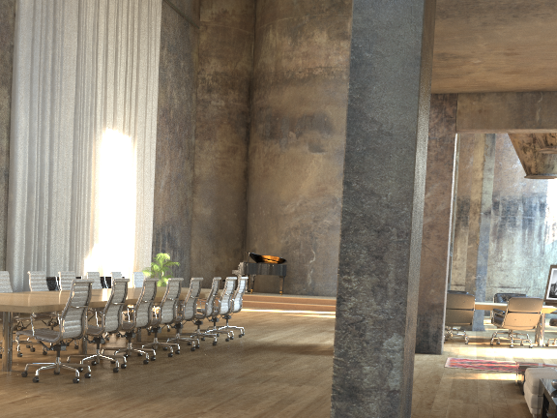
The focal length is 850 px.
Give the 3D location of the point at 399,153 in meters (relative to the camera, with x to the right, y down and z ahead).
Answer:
(0.75, -0.34, 5.52)

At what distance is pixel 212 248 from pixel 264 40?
22.7ft

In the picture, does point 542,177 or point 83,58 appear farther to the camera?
point 542,177

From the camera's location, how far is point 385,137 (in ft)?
18.2

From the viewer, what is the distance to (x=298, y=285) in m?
27.0

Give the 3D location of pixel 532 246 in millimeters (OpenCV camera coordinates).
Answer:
(7383, 1149, 25815)

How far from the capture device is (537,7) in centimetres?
896

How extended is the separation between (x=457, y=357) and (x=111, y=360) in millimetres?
5723

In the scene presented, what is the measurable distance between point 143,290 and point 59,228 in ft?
30.8

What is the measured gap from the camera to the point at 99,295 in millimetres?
10559

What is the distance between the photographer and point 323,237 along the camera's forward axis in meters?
27.0

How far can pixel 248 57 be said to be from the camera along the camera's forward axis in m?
29.6

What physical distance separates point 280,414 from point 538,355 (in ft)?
25.5

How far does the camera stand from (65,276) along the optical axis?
12017 mm

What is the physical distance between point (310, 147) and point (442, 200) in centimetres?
1442

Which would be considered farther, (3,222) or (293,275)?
(293,275)

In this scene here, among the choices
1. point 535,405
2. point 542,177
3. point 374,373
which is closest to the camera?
point 374,373

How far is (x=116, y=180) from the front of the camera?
2171 cm

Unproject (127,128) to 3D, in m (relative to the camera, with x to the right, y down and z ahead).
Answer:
(-3.95, -2.09, 22.36)

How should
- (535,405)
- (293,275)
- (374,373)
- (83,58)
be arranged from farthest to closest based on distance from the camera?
(293,275)
(83,58)
(535,405)
(374,373)

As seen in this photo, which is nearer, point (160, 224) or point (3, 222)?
point (3, 222)

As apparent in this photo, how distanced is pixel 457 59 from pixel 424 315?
12.8ft

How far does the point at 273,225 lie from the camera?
90.7 feet
